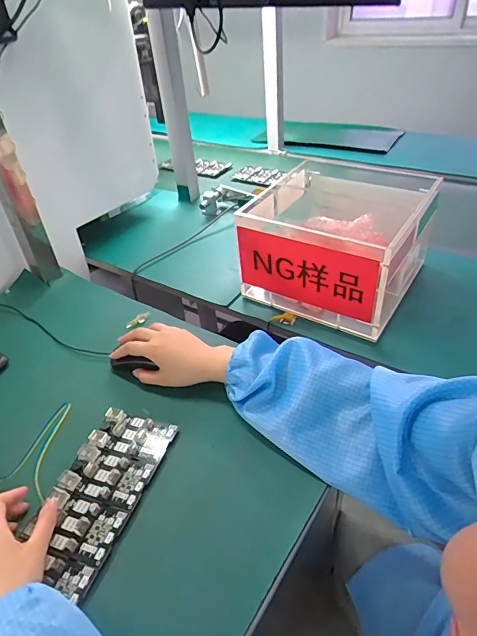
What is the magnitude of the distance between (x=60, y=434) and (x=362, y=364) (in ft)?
1.267

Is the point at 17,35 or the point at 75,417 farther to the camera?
the point at 17,35

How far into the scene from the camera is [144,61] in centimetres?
103.2

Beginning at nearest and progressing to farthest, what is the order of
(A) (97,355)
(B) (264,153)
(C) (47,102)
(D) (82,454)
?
1. (D) (82,454)
2. (A) (97,355)
3. (C) (47,102)
4. (B) (264,153)

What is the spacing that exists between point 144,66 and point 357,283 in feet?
2.678

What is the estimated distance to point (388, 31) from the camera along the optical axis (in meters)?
2.098

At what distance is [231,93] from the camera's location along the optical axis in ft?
5.114

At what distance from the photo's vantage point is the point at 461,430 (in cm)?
34.2

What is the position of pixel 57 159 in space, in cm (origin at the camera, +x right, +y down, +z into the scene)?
(-36.8, -32.3, 85.5)

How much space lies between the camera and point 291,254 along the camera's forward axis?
0.644 metres

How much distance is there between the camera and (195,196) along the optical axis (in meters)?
1.122

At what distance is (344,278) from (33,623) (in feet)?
1.689

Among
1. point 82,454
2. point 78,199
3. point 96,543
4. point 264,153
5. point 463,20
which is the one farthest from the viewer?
point 463,20

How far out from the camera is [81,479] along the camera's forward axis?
0.474 metres

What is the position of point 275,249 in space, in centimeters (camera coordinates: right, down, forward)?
(5.7, -10.7, 65.8)

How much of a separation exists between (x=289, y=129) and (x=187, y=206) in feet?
1.779

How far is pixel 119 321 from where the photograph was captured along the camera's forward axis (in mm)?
695

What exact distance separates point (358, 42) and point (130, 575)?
2437mm

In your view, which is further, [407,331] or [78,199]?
[78,199]

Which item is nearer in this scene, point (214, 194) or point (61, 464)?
point (61, 464)

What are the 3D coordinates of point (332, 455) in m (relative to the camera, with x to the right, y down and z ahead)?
(0.103, 0.150, 0.458)

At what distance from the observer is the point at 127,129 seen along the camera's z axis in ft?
2.993

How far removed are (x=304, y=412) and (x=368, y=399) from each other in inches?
2.83
